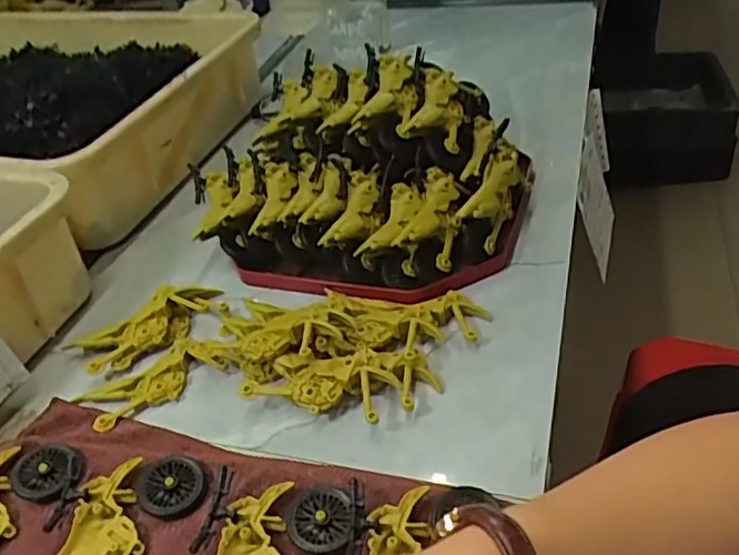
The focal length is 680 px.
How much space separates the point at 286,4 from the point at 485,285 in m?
0.797

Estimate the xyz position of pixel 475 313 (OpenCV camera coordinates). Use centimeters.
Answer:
(7.5, 2.6, 48.0)

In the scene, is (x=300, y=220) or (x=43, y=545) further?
(x=300, y=220)

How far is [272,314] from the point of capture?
1.586ft

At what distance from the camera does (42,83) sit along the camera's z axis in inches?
27.77

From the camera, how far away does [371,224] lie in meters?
0.529

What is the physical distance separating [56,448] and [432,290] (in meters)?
0.268

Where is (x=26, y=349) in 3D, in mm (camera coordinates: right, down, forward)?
(-248, 52, 490)

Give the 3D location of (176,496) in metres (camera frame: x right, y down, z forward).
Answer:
(-0.108, 0.123, 0.379)

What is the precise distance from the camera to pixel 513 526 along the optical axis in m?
0.256

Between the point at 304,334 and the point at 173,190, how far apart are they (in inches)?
11.25

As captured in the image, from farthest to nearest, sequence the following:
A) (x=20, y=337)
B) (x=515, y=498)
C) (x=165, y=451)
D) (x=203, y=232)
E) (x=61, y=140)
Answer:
(x=61, y=140) → (x=203, y=232) → (x=20, y=337) → (x=165, y=451) → (x=515, y=498)

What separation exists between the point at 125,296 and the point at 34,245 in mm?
114

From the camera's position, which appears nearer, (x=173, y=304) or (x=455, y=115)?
(x=173, y=304)

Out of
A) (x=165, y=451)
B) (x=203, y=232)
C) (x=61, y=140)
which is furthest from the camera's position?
(x=61, y=140)

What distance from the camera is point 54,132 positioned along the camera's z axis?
689 mm

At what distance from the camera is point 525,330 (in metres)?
0.471

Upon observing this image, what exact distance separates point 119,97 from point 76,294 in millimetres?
268

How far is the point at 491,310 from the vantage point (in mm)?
486

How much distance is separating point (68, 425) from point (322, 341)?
0.173 meters

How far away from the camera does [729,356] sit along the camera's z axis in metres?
0.819

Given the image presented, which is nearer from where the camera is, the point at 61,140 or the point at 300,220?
the point at 300,220

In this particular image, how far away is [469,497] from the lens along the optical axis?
360 mm
